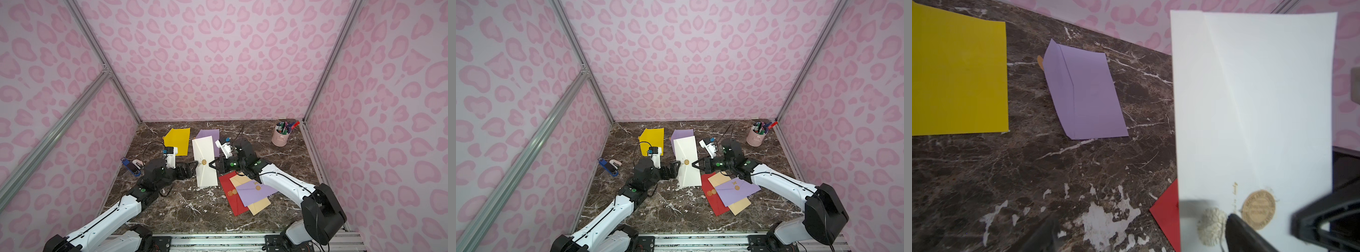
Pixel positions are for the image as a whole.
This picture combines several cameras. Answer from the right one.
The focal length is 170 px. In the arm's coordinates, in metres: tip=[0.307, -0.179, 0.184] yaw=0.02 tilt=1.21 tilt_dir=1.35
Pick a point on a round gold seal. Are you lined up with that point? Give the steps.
Round gold seal: pixel (1258, 210)
Spot straight below the gripper: (1069, 250)
Offset right in the picture ≈ 0.067 m
Offset up in the picture ≈ 0.008 m
Picture right, in the arm's axes = (cos(yaw), sin(yaw)) = (cos(0.02), sin(0.02)) = (1.000, 0.020)
Picture up, in the arm's axes = (-sin(yaw), cos(yaw)) = (-0.020, 1.000)
Move = offset right * picture right + offset up * picture up = 0.067 * (1.000, 0.020) + 0.008 * (-0.020, 1.000) = (0.067, 0.009) m
Target = tip + move = (0.307, -0.179) + (0.067, 0.009) = (0.374, -0.170) m
Length of the move = sqrt(0.067^2 + 0.009^2) = 0.068 m
Lined up (within 0.02 m)? 0.068 >= 0.02, so no
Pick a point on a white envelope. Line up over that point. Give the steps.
White envelope: pixel (1252, 94)
Spot straight below the gripper: (1069, 250)
Offset right in the picture ≈ 0.035 m
Offset up in the picture ≈ 0.055 m
Picture right, in the arm's axes = (cos(yaw), sin(yaw)) = (cos(0.02), sin(0.02)) = (1.000, 0.020)
Picture up, in the arm's axes = (-sin(yaw), cos(yaw)) = (-0.020, 1.000)
Move = offset right * picture right + offset up * picture up = 0.035 * (1.000, 0.020) + 0.055 * (-0.020, 1.000) = (0.034, 0.056) m
Target = tip + move = (0.307, -0.179) + (0.034, 0.056) = (0.341, -0.123) m
Length of the move = sqrt(0.034^2 + 0.056^2) = 0.066 m
Lined up to begin with (within 0.02 m)? 0.066 >= 0.02, so no
